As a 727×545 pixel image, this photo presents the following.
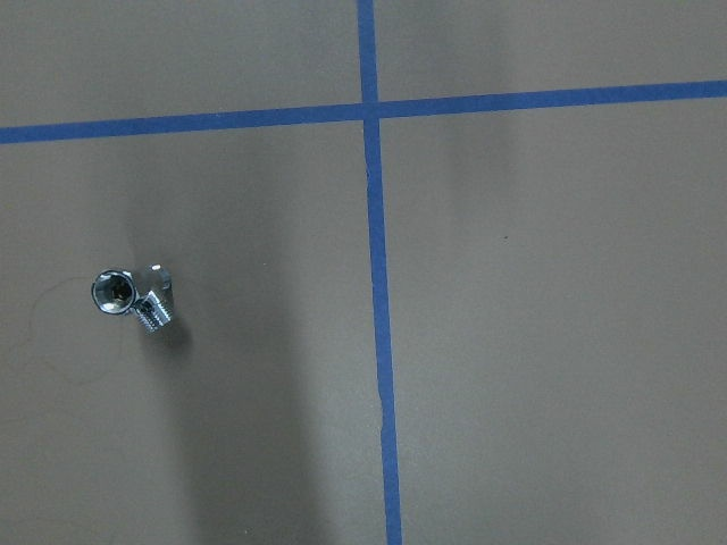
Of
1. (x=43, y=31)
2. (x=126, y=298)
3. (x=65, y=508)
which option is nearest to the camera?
(x=126, y=298)

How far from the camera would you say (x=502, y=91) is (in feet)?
1.072

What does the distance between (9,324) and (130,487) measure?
0.442ft

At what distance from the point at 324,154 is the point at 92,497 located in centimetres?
27.9

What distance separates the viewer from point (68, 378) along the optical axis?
13.64 inches

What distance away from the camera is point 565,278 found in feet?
1.109

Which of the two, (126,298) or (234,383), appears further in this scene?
(234,383)

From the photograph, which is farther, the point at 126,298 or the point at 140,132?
the point at 140,132

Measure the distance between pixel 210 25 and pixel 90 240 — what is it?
156 millimetres

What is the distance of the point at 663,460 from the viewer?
34.9cm

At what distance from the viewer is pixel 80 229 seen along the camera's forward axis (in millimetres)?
337

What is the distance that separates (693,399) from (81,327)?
0.406m

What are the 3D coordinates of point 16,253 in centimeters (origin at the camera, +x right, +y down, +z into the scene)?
(-22.5, -1.1, 33.9)

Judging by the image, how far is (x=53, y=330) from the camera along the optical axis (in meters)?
0.343

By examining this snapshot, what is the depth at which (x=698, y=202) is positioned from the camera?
33.3 cm

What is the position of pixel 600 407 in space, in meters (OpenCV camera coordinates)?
(0.156, 0.090, 0.346)

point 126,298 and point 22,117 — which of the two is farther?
point 22,117

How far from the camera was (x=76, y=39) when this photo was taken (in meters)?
0.326

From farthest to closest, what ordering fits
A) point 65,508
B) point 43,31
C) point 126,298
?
point 65,508, point 43,31, point 126,298

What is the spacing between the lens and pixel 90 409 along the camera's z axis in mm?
348

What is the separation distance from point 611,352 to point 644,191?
10.6 cm

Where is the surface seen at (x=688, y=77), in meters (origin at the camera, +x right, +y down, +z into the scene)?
(0.203, -0.120, 0.325)

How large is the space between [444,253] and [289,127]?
0.127 m
